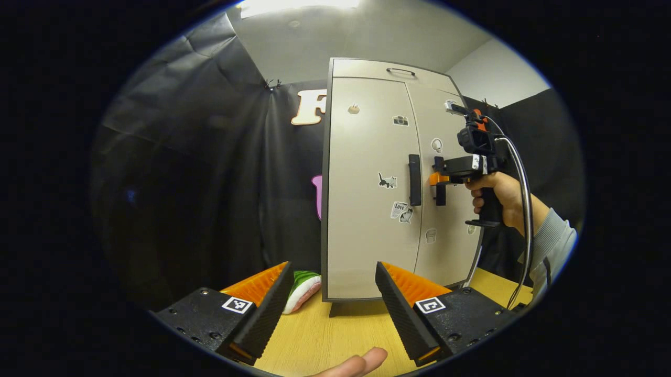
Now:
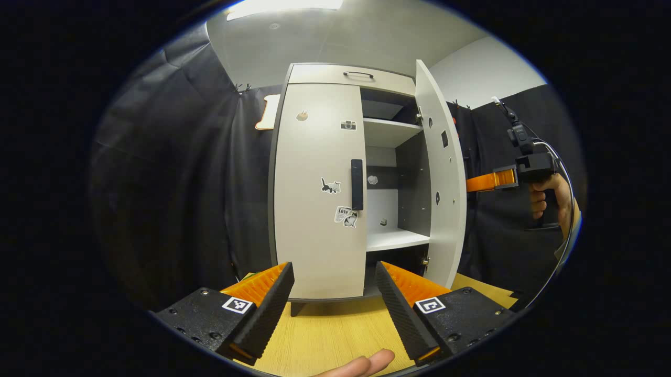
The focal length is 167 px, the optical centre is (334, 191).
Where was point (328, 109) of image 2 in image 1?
[379, 103]
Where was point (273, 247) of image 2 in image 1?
[325, 244]
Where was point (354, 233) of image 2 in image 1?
[409, 229]
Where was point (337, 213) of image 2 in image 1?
[393, 209]
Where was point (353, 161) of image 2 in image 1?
[411, 156]
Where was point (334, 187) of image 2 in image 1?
[391, 182]
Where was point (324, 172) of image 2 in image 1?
[380, 166]
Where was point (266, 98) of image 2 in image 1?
[300, 94]
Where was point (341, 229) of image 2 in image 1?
[396, 225]
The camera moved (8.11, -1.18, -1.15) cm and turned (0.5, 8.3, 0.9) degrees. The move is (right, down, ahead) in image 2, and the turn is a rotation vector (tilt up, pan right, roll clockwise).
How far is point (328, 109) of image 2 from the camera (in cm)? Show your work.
Same point in image 1: (379, 103)
Lens distortion: too large to triangulate
Depth ≈ 44.4 cm
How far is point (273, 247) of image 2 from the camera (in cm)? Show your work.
Same point in image 1: (325, 244)
Lens distortion: too large to triangulate
Depth ≈ 40.0 cm
